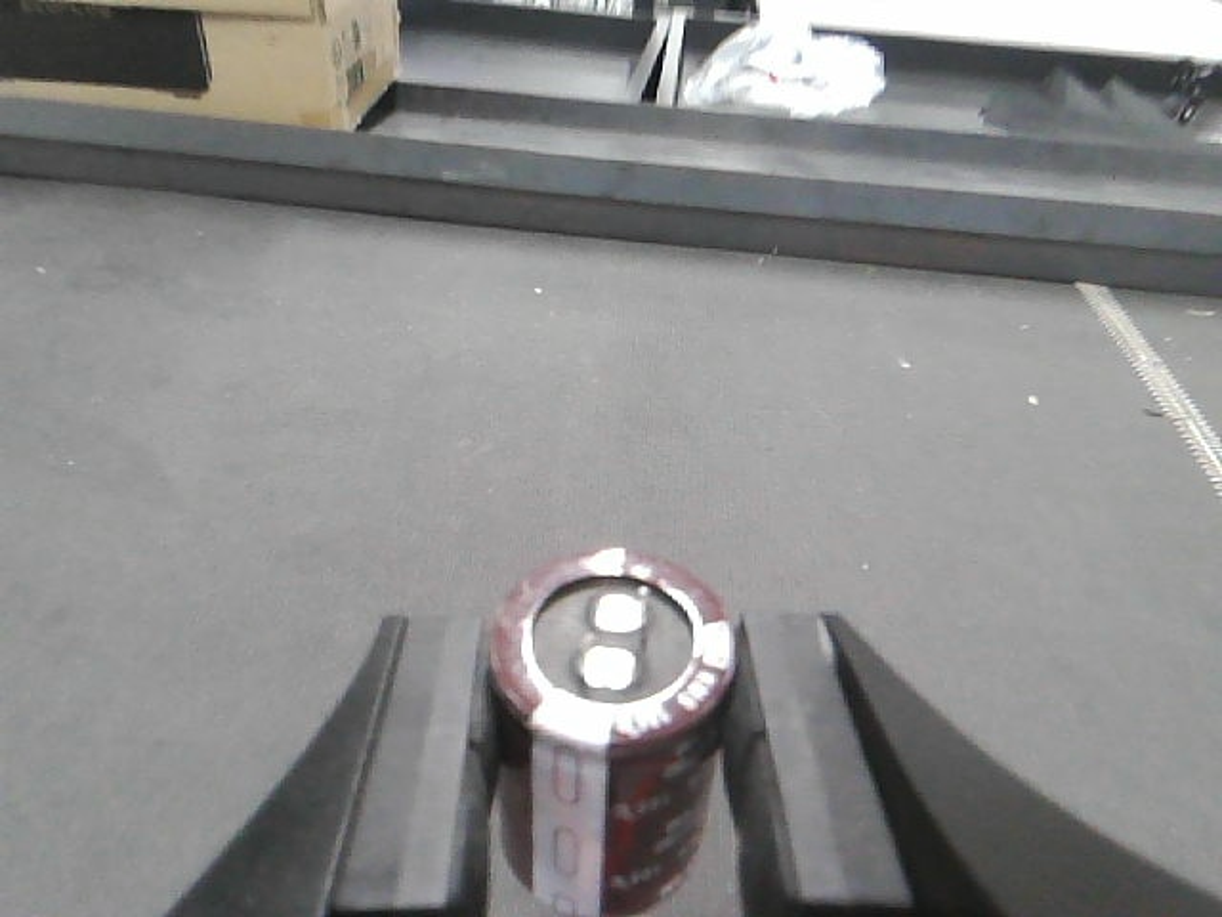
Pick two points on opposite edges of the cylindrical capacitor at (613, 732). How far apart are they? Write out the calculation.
Real size ≈ 2.3 cm
Endpoints: (503, 732), (718, 732)
Apparent size = 718 − 503 = 215 px
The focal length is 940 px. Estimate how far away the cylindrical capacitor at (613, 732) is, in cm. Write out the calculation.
Depth = focal length × real size ÷ apparent size = 940 × 2.3 ÷ 215 = 10.1 cm
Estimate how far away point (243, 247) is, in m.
0.824
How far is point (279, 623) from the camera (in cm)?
49.5
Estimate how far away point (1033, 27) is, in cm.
186.1
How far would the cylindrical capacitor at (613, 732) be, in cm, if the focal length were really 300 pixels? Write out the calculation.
Depth = focal length × real size ÷ apparent size = 300 × 2.3 ÷ 215 = 3.2 cm
